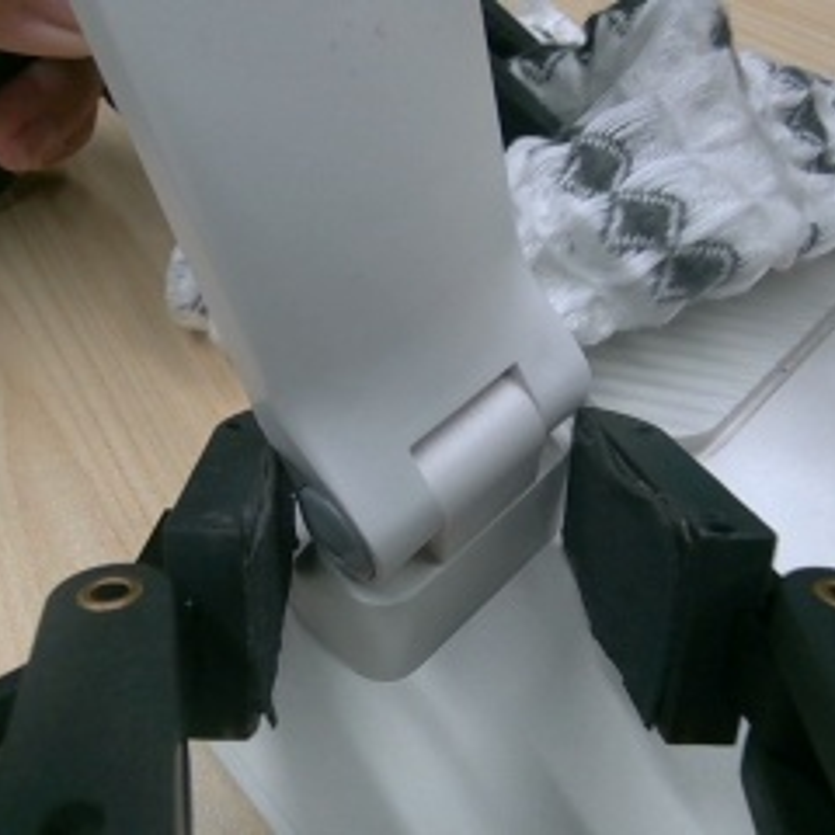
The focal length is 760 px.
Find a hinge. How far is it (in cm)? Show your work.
Position in the image: (447, 499)
Endpoints: (442, 427), (509, 507)
Apparent span = sqrt((509 - 442)^2 + (507 - 427)^2) = 104 px
Real span: about 1.2 cm
Depth = focal length * real span / apparent span = 760 * 1.2 / 104 = 8.8 cm
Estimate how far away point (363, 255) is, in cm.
7.5
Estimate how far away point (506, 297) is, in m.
0.087
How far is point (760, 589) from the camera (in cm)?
6.8
